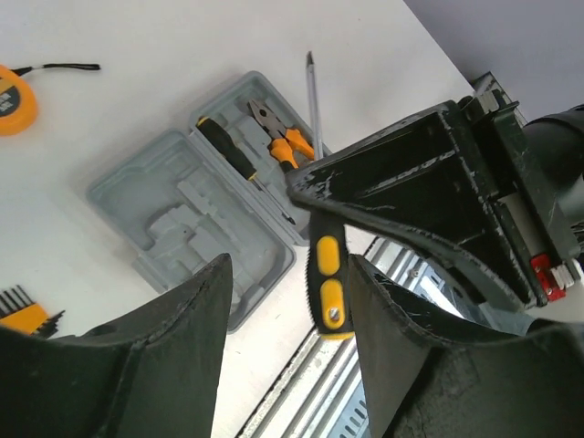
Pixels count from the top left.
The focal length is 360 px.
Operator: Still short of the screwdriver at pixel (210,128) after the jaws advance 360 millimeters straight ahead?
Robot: no
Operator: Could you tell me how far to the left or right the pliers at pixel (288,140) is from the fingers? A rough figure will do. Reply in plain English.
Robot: 3 millimeters to the left, roughly.
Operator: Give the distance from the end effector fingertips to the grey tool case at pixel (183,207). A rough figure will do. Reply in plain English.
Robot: Around 252 millimeters, I'd say.
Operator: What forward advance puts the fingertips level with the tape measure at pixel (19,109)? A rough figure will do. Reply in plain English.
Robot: Still 203 millimeters.
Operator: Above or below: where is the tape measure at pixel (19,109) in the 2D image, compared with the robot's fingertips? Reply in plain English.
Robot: In the 2D image, the tape measure at pixel (19,109) is above the robot's fingertips.
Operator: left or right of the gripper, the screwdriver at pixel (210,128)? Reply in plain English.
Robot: Left.
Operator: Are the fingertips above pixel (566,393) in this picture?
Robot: Yes.
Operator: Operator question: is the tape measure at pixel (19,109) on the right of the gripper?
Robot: no
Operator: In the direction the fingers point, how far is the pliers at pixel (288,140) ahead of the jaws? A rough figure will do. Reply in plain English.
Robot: 271 millimeters more.
